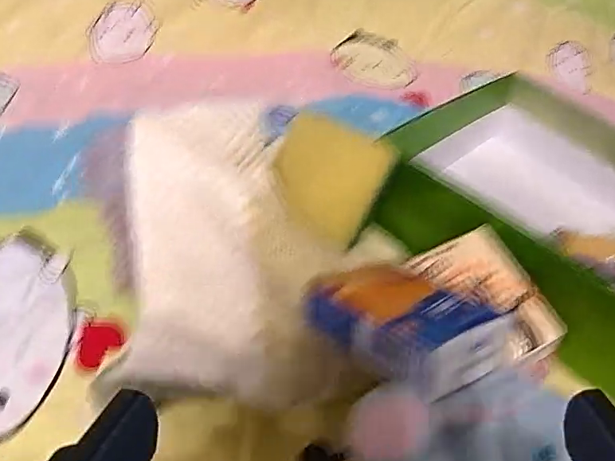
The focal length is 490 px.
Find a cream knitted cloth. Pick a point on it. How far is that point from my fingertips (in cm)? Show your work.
Where the fingertips would meet: at (365, 383), depth ≈ 13.1 cm
Cream knitted cloth: at (221, 267), depth ≈ 19.4 cm
Forward = object depth - fingertip depth = 19.4 - 13.1 = 6.3 cm
Right of the fingertips ≈ -5.9 cm
Down from the fingertips ≈ -3.0 cm
Distance = sqrt(forward^2 + right^2 + down^2) = sqrt(6.3^2 + (-5.9)^2 + (-3.0)^2) = 9.1 cm
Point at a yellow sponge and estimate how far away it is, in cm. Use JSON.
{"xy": [331, 173], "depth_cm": 26.2}
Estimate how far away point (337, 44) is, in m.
0.517
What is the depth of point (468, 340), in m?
0.169
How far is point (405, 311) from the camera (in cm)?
17.7
